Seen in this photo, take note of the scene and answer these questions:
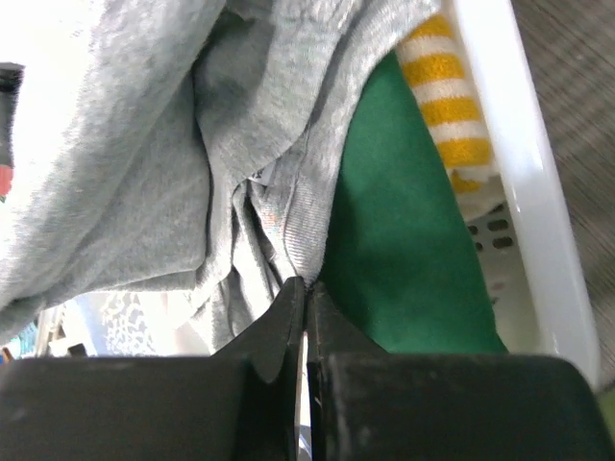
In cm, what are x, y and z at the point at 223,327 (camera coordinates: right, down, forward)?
(-4.0, 4.6, 20.0)

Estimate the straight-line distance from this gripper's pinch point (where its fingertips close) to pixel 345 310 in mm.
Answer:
20

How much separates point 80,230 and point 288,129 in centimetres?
7.8

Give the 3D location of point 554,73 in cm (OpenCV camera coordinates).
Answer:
(11.2, -7.1, 18.6)

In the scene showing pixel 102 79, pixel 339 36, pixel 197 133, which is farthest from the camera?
pixel 197 133

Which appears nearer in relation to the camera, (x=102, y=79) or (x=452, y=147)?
(x=102, y=79)

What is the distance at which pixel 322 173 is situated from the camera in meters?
0.151

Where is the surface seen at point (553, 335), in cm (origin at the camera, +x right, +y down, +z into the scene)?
(6.7, 2.9, 11.1)

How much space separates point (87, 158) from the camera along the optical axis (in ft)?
0.343

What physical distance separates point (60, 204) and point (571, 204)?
20.5 cm

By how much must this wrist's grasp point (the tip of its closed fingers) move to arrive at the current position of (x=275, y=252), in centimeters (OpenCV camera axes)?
(-1.2, -1.1, 1.8)

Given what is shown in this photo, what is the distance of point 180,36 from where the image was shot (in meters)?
0.105

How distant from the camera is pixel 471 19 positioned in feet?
0.360

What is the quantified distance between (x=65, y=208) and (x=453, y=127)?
12.6 cm

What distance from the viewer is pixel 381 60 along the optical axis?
0.466 feet

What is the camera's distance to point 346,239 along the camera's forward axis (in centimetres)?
15.3

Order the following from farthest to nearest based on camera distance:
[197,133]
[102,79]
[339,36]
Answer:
[197,133] > [339,36] > [102,79]

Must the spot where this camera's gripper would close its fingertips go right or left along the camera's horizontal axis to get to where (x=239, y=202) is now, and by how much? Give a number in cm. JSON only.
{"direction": "left", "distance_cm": 2.7}

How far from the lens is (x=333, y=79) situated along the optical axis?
0.148m

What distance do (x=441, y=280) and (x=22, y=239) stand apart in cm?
12.4

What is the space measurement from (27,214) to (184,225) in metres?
0.075

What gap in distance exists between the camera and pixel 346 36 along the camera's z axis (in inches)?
5.68

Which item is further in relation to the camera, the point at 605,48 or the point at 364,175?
the point at 605,48

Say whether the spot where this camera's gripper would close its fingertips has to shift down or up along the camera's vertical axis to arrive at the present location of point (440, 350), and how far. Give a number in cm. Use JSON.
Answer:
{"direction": "down", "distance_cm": 2.2}

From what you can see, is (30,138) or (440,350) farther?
(440,350)

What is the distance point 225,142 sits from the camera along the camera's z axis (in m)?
0.168
